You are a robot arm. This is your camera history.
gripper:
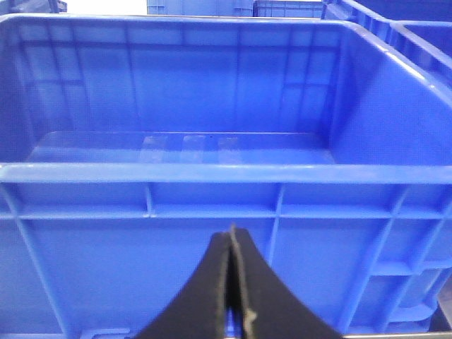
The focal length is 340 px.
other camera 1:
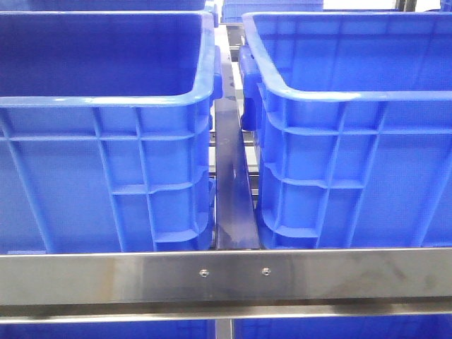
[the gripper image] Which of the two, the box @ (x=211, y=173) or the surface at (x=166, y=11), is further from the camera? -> surface at (x=166, y=11)
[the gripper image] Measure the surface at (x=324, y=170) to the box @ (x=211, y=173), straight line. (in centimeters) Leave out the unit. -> 5.6
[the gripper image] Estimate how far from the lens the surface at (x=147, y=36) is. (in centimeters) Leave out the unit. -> 41.1
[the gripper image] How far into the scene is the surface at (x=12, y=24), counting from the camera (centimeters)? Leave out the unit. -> 39.2
